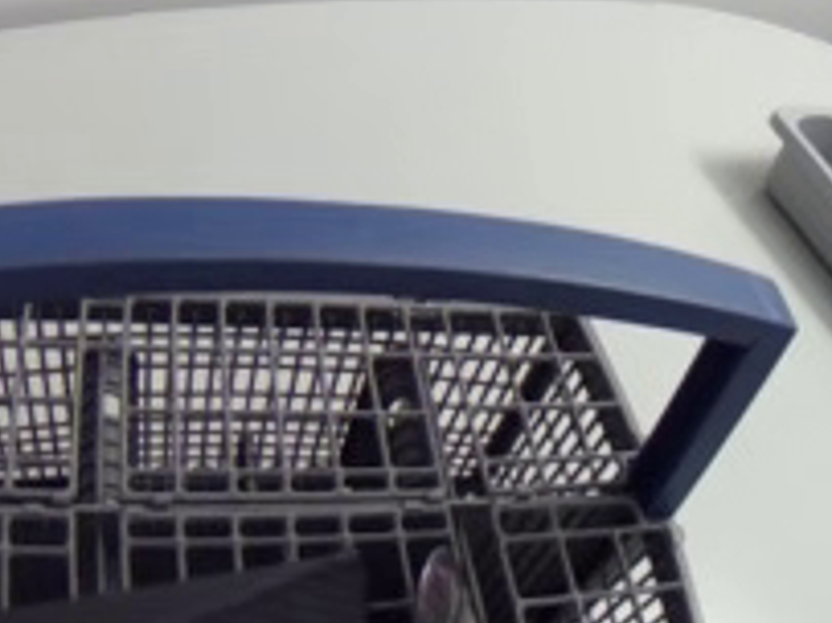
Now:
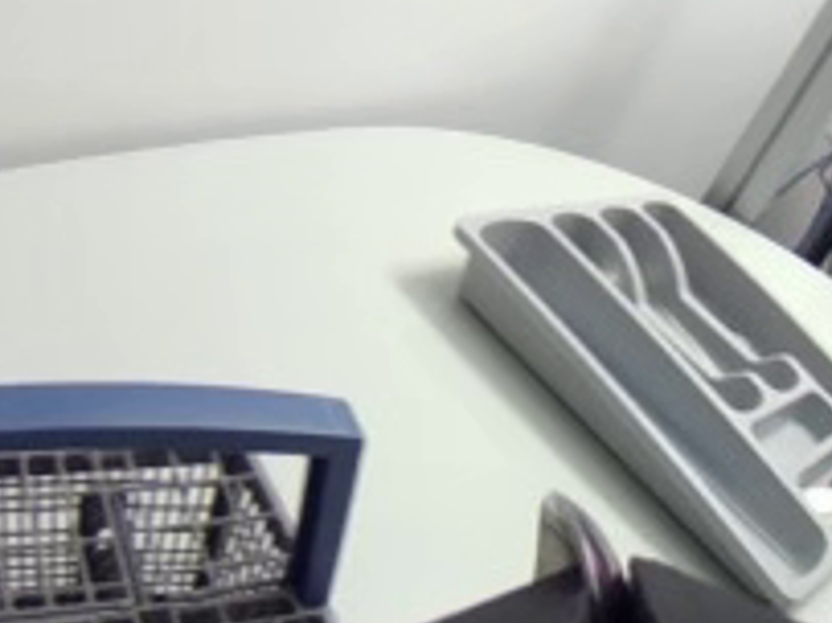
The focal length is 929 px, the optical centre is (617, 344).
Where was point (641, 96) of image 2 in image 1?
out of view
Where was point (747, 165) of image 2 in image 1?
out of view
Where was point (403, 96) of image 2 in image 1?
out of view
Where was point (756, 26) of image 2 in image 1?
out of view
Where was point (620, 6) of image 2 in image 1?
out of view
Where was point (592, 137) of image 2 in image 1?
out of view
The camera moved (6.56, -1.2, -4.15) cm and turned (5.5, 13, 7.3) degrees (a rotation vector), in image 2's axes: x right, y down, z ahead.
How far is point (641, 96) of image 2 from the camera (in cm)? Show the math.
In image 1: out of view, so can't triangulate
Depth ~ 123.8 cm
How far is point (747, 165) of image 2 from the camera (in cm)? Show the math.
In image 1: out of view, so can't triangulate
Depth ~ 108.0 cm
